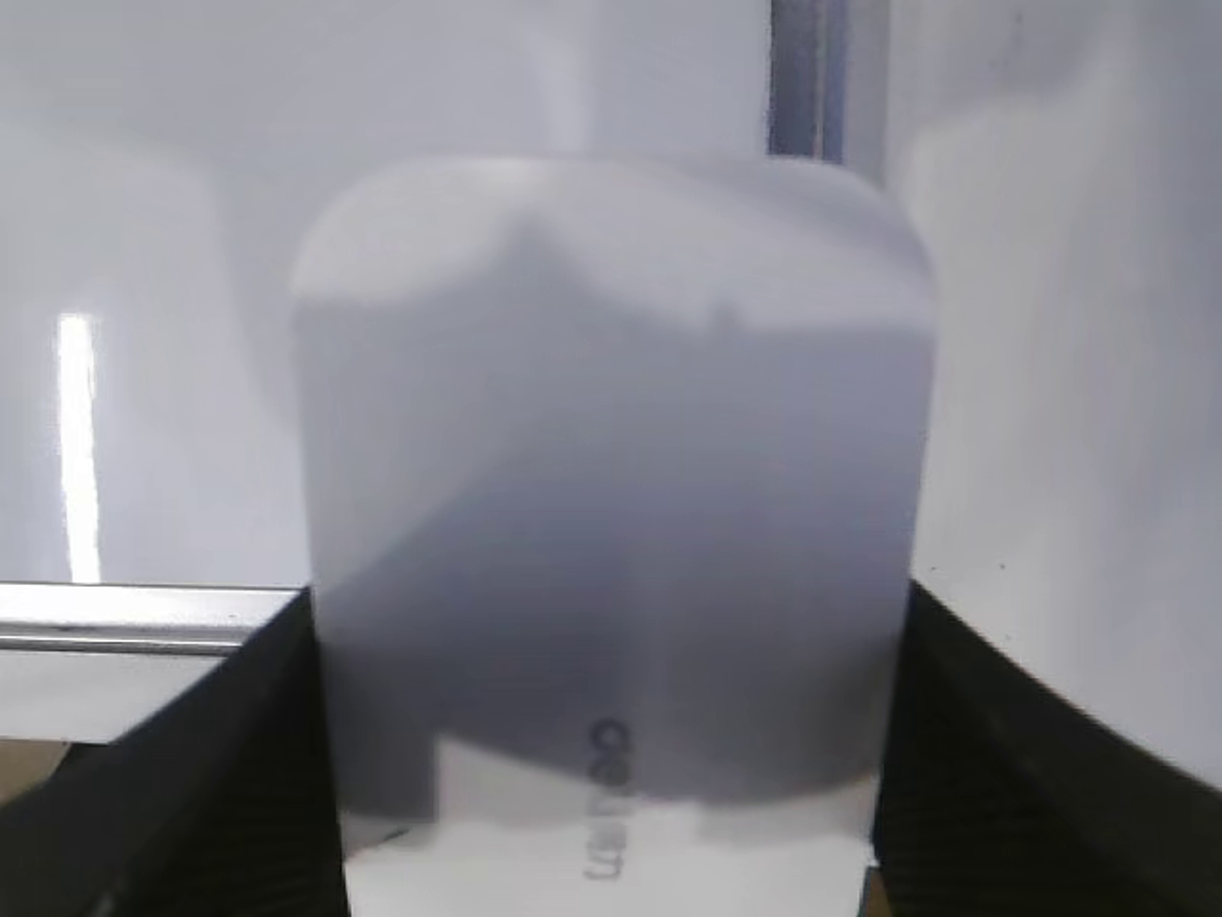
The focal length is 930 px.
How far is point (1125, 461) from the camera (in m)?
0.244
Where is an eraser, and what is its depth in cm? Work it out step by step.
Position in the image: (611, 421)
Opposite edges: (312, 538), (909, 538)
Size in pixels = 909 - 312 = 597 px
Real size ≈ 6.1 cm
Distance from the camera = focal length · real size / size in pixels = 930 · 6.1 / 597 = 9.5 cm
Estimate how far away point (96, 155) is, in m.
0.249
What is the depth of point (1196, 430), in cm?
24.2
